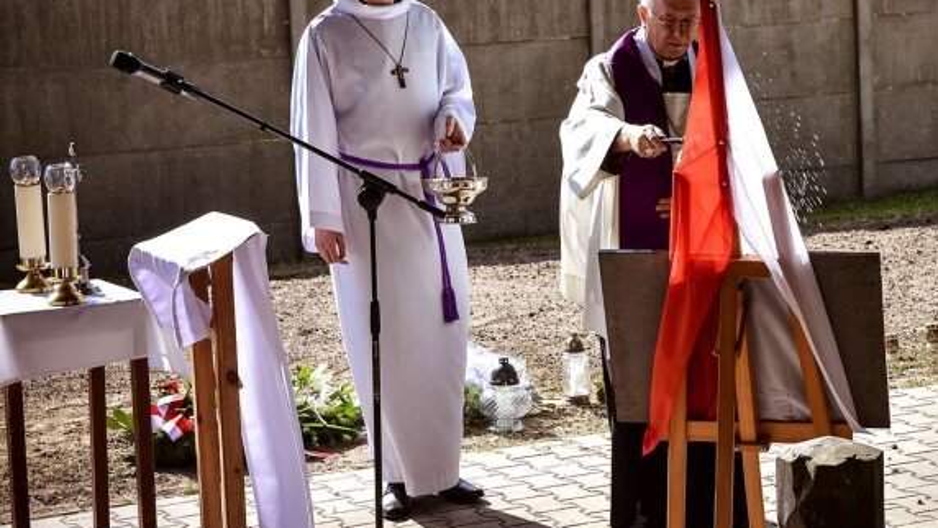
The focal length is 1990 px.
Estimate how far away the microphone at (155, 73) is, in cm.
523.4
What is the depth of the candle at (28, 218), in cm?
668.8
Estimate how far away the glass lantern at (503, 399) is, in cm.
884.4
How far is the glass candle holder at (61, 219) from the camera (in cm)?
650.8
